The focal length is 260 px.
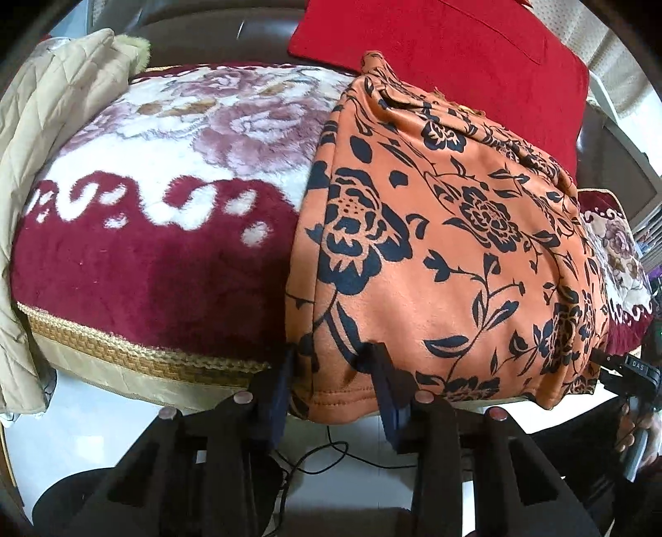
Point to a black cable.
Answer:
(331, 450)

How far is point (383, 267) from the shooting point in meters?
0.115

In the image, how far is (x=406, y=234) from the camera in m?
0.129

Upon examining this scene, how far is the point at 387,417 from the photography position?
7.5cm

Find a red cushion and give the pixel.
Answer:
[435,54]

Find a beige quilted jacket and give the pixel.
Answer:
(41, 123)

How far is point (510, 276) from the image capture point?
0.141 meters

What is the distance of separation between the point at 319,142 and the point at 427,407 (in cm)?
15.6

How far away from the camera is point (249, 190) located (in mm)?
122

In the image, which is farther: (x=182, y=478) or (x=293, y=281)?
(x=293, y=281)

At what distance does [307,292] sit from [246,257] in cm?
3.1

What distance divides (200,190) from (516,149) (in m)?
0.349

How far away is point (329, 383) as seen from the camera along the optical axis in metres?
0.106

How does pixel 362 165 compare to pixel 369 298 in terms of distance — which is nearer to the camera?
pixel 369 298

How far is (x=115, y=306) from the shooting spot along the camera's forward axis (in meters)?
0.085

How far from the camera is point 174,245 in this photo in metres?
0.102

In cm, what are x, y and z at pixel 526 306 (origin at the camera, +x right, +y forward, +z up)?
(13.1, 13.3, -1.4)

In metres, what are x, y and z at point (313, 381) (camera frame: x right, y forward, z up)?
(-0.007, 0.106, -0.042)

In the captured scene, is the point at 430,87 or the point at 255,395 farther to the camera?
the point at 430,87

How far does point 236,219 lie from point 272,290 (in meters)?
0.040
